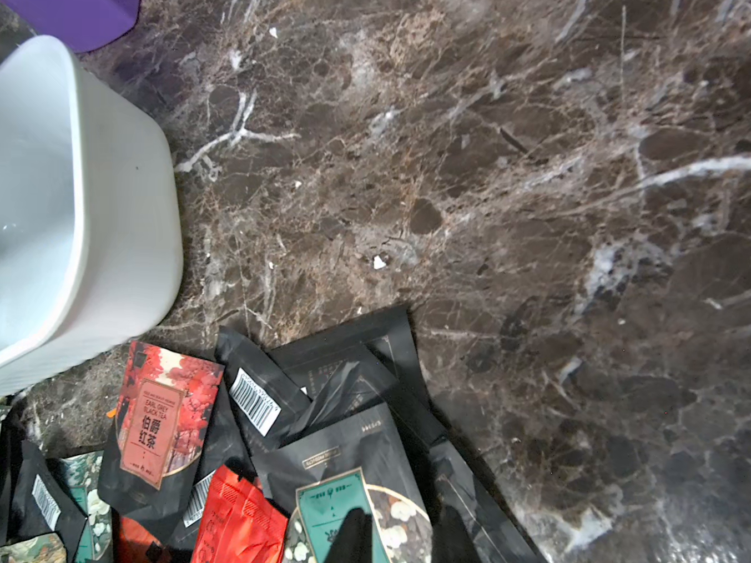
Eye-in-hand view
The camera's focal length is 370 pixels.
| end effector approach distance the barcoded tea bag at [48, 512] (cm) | 9.6 |
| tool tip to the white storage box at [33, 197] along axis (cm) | 22.2 |
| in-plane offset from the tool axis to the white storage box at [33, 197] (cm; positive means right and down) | [-27.6, -3.1] |
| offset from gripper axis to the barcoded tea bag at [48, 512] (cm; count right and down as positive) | [-22.6, 13.1] |
